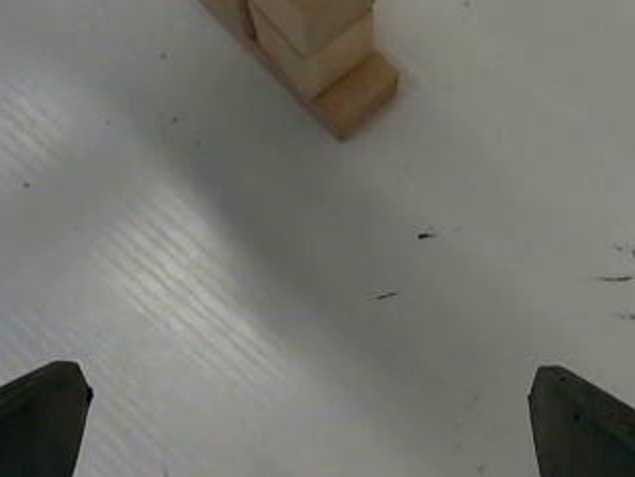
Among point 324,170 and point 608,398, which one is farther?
point 324,170

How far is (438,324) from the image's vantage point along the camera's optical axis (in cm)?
27.2

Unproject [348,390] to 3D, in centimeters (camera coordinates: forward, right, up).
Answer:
(26.8, 1.1, -5.2)

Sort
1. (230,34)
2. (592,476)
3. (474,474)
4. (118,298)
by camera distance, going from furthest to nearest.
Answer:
(230,34) > (118,298) > (474,474) > (592,476)

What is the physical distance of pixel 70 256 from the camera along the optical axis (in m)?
0.286

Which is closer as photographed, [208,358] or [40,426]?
[40,426]

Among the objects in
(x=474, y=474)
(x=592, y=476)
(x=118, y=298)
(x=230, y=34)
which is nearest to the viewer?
(x=592, y=476)

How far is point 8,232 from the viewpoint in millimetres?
290

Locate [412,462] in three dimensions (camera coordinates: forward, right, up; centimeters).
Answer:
(26.1, 3.2, -7.6)

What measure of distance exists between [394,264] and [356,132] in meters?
0.051

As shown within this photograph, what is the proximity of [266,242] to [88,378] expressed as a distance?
0.079 m

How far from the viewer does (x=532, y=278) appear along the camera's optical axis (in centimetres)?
27.4

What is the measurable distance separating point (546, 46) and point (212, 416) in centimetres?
18.2

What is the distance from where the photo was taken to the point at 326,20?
239mm

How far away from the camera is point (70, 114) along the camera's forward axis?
30.0 centimetres

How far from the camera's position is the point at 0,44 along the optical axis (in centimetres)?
30.9

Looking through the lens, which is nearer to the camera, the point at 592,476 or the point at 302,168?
the point at 592,476

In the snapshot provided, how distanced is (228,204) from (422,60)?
0.090m

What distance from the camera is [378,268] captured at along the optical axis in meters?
0.278

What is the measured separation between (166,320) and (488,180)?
0.125m

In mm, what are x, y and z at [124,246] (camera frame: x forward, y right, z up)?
(286, -70, -3)

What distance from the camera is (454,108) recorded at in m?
0.291

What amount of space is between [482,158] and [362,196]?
4.6cm
